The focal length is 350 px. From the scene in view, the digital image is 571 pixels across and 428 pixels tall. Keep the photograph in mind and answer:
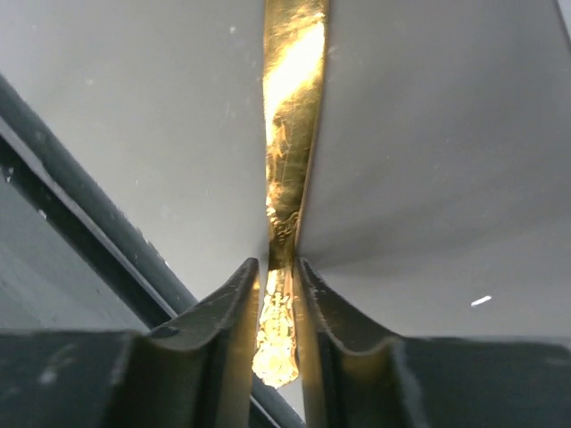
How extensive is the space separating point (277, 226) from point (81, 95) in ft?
0.300

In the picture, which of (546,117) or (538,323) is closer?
(546,117)

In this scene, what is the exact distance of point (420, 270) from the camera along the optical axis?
0.453 feet

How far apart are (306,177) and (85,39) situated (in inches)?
3.64

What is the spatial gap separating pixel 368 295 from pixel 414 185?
0.176 ft

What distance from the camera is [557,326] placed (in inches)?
5.38

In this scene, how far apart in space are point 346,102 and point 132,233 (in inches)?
4.51

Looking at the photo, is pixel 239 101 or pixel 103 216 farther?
pixel 103 216

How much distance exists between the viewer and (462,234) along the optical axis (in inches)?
4.99

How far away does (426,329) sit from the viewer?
0.498ft

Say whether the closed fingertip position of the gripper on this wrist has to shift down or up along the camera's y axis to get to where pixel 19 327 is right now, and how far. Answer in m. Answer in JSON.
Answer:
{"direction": "down", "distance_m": 0.048}

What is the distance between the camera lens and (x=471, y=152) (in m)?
0.112

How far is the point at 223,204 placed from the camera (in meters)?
0.144

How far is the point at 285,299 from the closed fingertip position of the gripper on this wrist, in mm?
21

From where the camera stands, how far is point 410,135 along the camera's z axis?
11.4cm

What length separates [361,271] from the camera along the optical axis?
0.144 meters

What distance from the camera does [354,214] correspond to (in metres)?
0.133

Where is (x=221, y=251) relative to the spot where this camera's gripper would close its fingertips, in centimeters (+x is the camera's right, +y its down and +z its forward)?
(-2.5, -0.5, 0.7)

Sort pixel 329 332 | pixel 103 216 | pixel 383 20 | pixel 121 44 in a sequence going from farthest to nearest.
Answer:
pixel 103 216, pixel 121 44, pixel 383 20, pixel 329 332

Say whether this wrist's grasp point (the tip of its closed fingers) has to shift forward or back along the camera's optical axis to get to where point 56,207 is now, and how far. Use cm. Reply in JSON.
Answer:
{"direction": "forward", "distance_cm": 2.3}

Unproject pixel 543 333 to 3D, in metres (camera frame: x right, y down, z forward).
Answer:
(0.104, 0.047, 0.140)

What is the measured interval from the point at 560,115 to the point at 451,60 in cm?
3.6

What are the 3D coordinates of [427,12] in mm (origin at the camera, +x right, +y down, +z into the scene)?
(40, -57, 97)

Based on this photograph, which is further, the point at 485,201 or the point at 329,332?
the point at 485,201

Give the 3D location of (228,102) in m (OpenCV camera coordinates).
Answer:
(-0.020, -0.040, 0.122)

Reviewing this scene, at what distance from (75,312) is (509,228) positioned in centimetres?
21.8

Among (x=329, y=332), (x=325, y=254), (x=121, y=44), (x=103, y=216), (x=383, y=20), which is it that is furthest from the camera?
(x=103, y=216)
